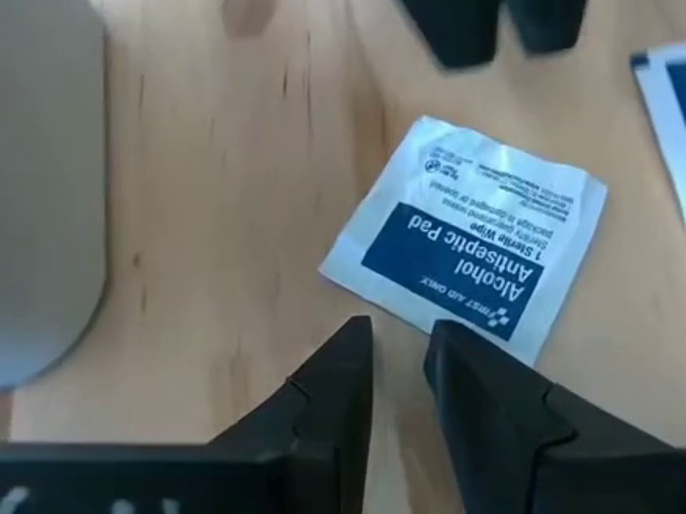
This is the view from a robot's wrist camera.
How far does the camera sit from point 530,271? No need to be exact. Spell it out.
Eleven centimetres
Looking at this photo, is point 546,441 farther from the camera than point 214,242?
No
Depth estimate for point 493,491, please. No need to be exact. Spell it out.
Seven centimetres
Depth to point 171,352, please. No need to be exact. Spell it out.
Twelve centimetres
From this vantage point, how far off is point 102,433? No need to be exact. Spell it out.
Eleven centimetres
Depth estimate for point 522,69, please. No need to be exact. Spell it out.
Thirteen centimetres
